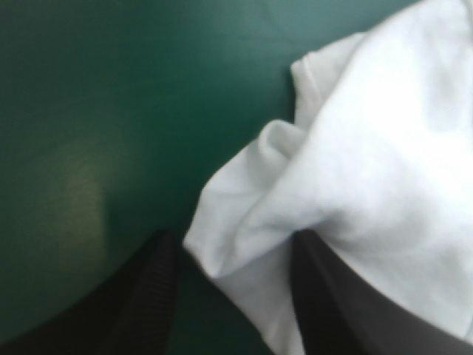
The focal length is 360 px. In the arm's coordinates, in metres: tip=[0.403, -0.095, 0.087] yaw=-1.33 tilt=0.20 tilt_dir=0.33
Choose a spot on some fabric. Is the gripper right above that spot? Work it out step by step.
Fabric: at (370, 169)
Where the gripper would land: (238, 255)
Offset right in the image ≈ 0.041 m
Offset up in the image ≈ 0.028 m
Image right, in the arm's axes = (cos(yaw), sin(yaw)) = (cos(-1.33), sin(-1.33)) = (0.238, -0.971)
Image up, in the arm's axes = (-sin(yaw), cos(yaw)) = (0.971, 0.238)
Move = offset right × image right + offset up × image up = 0.041 × (0.238, -0.971) + 0.028 × (0.971, 0.238) = (0.037, -0.033) m
New position = tip + move = (0.403, -0.095) + (0.037, -0.033) = (0.440, -0.128) m
Distance to move = √(0.037² + (-0.033)²) = 0.050 m
Lined up (within 0.02 m)? 0.050 ≥ 0.02, so no
